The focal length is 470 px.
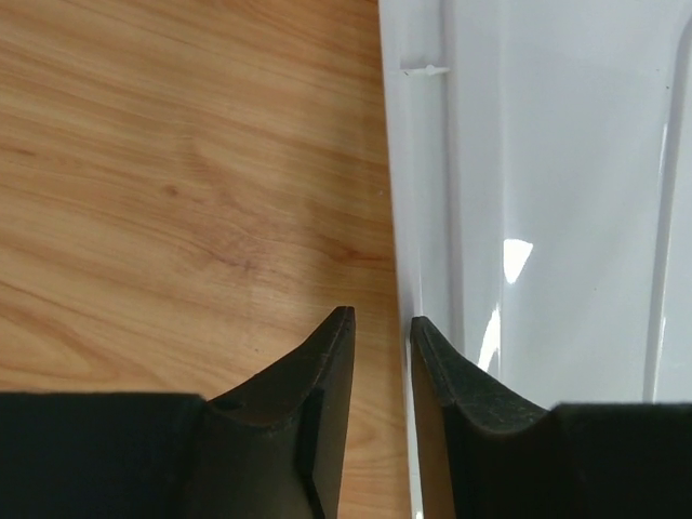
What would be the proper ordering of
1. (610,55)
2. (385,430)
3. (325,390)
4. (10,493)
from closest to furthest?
1. (10,493)
2. (325,390)
3. (610,55)
4. (385,430)

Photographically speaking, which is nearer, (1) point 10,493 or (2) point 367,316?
(1) point 10,493

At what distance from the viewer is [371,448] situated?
17.4 cm

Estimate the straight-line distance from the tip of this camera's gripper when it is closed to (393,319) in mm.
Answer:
12

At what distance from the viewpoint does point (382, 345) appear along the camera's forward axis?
163 millimetres

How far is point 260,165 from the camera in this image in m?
0.148

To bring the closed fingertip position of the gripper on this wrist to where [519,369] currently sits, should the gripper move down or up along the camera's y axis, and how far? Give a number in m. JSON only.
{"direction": "down", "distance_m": 0.019}

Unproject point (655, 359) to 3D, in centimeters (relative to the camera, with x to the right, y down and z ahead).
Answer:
(11.2, 3.6, 15.8)

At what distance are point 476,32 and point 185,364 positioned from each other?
0.144 m

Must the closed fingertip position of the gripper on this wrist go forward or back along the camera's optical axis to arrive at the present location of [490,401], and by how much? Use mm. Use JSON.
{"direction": "back", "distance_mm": 71}

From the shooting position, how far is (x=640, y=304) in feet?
0.501

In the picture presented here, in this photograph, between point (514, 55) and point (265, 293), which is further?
point (265, 293)

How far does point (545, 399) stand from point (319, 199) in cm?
10.8

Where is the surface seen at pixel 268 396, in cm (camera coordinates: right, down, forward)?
(-1.3, 2.3, 8.1)

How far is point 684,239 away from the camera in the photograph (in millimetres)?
146

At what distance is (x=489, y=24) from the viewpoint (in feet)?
0.437

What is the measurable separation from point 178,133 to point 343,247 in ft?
0.200

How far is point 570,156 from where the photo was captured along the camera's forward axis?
0.463 ft

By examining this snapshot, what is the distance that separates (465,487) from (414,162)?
0.348 ft

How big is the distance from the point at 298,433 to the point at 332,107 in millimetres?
104

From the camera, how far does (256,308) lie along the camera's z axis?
16.1 centimetres

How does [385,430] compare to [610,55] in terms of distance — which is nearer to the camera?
[610,55]

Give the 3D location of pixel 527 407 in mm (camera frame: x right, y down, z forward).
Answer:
(30, 25, 76)

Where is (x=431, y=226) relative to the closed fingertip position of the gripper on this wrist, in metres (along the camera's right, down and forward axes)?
(0.017, -0.031, 0.001)

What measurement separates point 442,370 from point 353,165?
7.5 cm

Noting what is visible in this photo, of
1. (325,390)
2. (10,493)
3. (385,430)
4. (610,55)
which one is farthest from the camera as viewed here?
(385,430)

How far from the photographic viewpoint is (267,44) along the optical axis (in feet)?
0.453
